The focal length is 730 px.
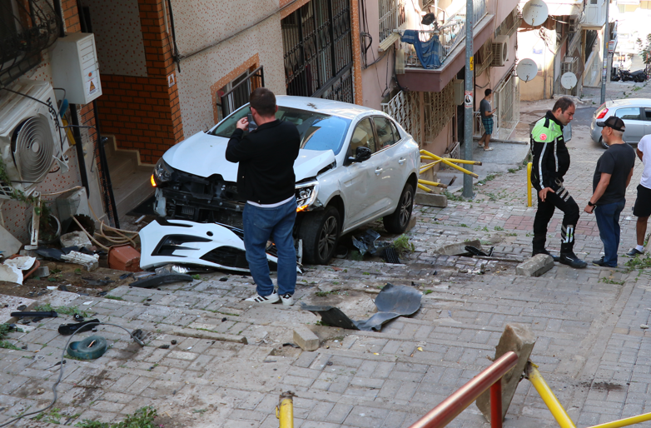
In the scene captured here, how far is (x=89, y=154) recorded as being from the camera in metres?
8.62

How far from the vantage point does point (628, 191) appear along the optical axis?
15150 millimetres

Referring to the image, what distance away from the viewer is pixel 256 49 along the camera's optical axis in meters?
12.2

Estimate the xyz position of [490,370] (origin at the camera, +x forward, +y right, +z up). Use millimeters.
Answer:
(2545, 578, -549)

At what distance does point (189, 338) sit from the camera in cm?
530

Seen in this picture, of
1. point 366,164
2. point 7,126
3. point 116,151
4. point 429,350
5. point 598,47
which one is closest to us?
point 429,350

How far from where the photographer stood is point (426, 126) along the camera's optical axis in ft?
71.5

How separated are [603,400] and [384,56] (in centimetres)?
1454

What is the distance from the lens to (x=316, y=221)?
25.4 feet

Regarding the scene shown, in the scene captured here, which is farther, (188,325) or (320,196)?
(320,196)

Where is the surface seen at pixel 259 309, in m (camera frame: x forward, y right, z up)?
(6.06, -0.55, -0.79)

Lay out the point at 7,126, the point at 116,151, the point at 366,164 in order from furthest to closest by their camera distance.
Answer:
1. the point at 116,151
2. the point at 366,164
3. the point at 7,126

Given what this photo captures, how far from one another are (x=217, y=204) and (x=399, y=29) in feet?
42.3

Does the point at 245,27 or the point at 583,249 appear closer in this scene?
the point at 583,249

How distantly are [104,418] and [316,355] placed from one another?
1435 mm

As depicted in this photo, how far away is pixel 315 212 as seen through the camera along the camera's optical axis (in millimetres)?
7748

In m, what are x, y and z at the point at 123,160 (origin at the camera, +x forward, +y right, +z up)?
(10.42, -2.85, 0.76)

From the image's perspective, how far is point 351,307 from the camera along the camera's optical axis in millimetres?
6324

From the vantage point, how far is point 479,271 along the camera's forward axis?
8.13m

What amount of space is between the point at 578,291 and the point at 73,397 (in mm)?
4846

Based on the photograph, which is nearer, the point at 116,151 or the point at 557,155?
the point at 557,155

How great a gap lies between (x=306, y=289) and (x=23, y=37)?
378 centimetres

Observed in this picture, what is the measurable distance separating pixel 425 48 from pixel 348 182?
10609mm
